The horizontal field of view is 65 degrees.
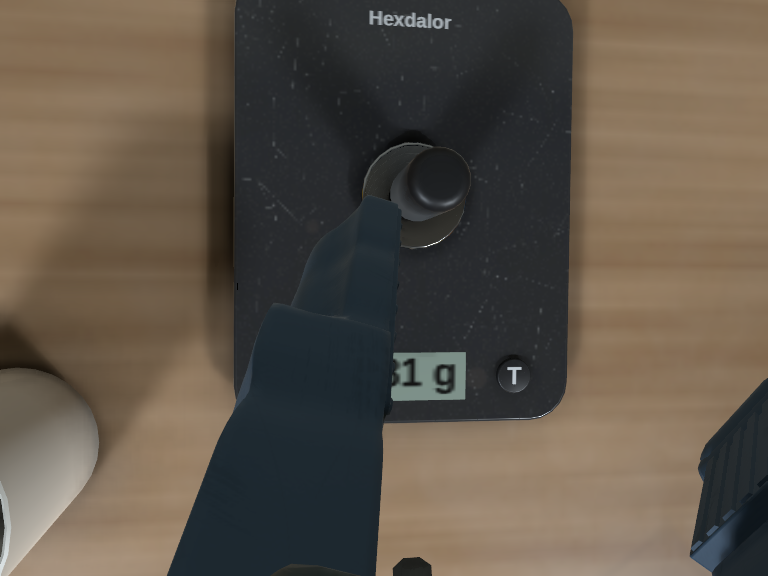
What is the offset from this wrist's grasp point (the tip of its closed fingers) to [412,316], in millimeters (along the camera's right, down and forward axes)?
(14, 21, 150)

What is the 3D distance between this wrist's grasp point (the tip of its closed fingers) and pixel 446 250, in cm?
15.5

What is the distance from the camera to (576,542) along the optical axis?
0.34 meters

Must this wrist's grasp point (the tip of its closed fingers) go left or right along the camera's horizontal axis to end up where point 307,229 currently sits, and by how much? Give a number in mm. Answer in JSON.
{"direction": "left", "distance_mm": 37}

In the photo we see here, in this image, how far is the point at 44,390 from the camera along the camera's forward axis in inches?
10.69

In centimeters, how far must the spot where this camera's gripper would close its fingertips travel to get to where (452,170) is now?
9.6

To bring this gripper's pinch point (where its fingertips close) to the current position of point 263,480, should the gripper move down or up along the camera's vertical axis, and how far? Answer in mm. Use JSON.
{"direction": "down", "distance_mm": 28}

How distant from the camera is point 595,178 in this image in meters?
0.33

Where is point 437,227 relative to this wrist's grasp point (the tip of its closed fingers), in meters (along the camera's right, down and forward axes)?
(0.026, -0.023, 0.142)

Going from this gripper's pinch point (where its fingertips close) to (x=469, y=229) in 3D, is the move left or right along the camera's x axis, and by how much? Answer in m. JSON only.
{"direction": "right", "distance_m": 0.043}

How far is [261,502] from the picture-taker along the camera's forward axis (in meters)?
0.06

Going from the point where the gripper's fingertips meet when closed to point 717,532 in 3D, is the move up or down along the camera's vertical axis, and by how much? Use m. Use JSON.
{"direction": "down", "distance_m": 0.054}

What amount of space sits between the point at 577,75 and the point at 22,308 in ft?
1.02

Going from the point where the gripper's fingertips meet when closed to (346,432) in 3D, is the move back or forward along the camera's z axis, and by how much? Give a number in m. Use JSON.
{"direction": "back", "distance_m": 0.075}

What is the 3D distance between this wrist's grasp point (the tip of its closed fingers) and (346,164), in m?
0.15

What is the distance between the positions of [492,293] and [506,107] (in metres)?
0.09

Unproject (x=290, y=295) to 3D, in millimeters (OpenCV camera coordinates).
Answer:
(-45, 4, 292)

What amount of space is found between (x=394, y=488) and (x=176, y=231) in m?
0.17

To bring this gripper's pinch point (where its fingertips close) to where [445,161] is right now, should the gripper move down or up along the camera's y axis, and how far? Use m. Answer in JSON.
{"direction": "up", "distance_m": 0.043}

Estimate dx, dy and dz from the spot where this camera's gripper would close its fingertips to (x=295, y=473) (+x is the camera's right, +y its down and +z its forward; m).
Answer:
(-0.010, 0.028, -0.082)
